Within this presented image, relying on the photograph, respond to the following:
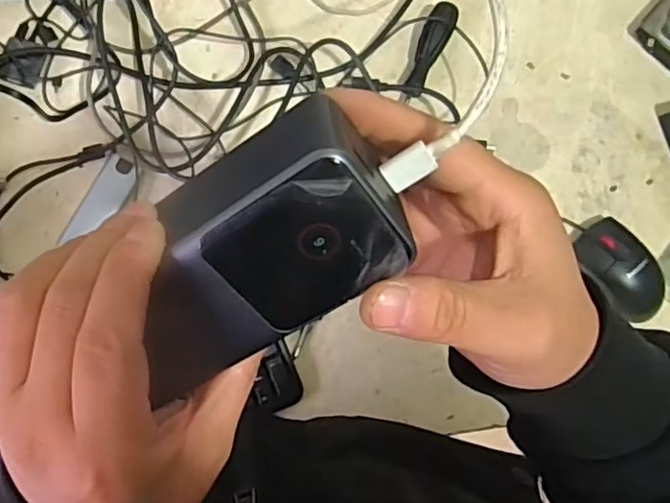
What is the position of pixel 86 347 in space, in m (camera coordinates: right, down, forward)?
(-0.075, 0.029, 0.178)

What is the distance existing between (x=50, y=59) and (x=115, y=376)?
50.8 centimetres

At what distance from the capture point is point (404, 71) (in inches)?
25.76

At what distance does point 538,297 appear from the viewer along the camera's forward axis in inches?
8.72

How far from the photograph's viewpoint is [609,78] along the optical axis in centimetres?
69.2

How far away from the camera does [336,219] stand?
0.631 feet

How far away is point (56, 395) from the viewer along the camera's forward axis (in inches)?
7.16

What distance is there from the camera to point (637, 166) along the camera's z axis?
27.28 inches

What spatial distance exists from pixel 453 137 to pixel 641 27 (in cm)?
59.6

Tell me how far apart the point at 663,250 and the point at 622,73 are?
19.3cm

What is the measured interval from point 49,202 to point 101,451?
0.459 m

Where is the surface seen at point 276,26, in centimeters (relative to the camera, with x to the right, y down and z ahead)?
(-6.2, -23.5, 63.2)

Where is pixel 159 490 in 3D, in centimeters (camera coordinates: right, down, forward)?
(-6.0, 8.1, 20.5)

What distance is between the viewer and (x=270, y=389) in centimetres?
57.7

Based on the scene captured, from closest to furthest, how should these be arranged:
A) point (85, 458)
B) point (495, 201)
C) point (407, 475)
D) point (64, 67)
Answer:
point (85, 458), point (495, 201), point (407, 475), point (64, 67)

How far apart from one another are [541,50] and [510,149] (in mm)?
118

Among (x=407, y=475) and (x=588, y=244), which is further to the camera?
(x=588, y=244)

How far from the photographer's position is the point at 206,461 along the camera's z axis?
224mm

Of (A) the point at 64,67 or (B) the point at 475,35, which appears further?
(B) the point at 475,35

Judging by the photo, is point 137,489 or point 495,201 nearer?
point 137,489

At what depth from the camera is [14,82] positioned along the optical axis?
565 mm

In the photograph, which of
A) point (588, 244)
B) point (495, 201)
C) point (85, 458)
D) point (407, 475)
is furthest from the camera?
point (588, 244)

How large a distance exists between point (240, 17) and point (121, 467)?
52.6cm
